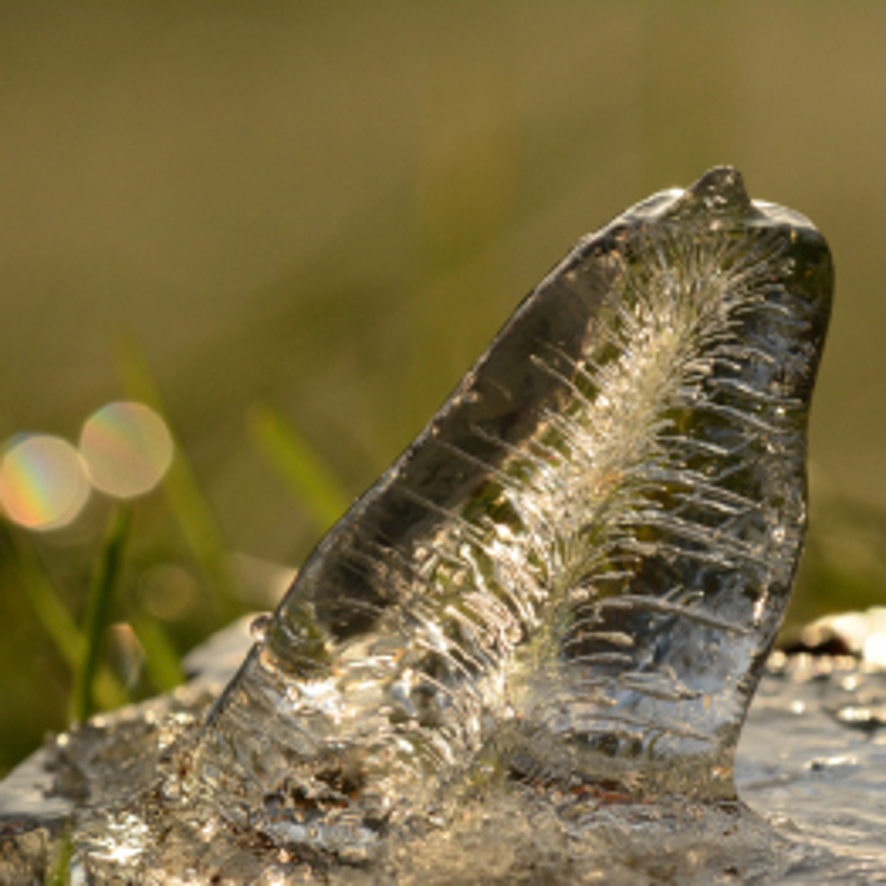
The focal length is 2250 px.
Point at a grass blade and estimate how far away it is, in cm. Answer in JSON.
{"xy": [184, 492], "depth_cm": 24.8}
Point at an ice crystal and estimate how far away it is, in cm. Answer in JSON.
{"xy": [556, 542], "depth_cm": 16.3}
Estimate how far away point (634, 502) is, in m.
0.163
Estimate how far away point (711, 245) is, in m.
0.162
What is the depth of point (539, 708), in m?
0.160
